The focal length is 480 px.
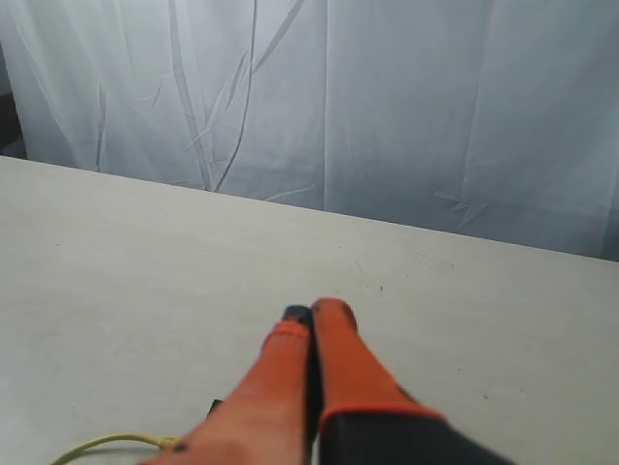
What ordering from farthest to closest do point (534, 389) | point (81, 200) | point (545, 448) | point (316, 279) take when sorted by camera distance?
point (81, 200) → point (316, 279) → point (534, 389) → point (545, 448)

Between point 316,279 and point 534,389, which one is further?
point 316,279

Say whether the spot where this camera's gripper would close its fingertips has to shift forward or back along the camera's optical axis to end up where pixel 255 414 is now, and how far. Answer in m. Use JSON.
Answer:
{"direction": "back", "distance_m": 0.048}

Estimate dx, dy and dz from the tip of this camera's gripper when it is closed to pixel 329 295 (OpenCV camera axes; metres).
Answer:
(0.025, 0.072, 0.489)

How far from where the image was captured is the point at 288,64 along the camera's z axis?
2.796 feet

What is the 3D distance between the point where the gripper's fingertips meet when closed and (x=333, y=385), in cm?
4.0

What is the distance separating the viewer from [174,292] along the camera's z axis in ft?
2.00

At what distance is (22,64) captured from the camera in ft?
3.52

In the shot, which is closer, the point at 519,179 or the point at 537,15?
the point at 537,15

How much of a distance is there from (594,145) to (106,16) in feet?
2.95

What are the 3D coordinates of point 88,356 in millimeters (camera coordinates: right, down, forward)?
(-235, 153, 512)

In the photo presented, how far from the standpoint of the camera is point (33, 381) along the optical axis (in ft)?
1.58

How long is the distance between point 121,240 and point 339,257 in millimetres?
328

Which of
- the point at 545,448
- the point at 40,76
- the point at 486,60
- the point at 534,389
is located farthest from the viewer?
the point at 40,76

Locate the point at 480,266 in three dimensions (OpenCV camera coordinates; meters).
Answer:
(0.241, 0.076, 0.675)

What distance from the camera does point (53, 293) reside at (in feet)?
1.99

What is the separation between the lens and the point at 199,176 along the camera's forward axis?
104.5 cm

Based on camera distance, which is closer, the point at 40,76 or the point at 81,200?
the point at 81,200

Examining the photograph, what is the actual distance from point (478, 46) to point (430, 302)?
1.310 ft

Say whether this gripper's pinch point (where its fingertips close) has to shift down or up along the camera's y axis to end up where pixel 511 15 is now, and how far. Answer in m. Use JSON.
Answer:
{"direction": "up", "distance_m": 0.317}

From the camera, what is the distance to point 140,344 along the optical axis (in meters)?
0.53

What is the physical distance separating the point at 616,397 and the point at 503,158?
1.358 ft

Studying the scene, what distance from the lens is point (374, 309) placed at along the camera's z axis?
587 millimetres

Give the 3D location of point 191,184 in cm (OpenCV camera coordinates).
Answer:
(-26.0, -6.3, 106.3)

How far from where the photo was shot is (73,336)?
538 mm

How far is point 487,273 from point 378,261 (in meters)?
0.15

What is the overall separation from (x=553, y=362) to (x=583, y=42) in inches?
17.58
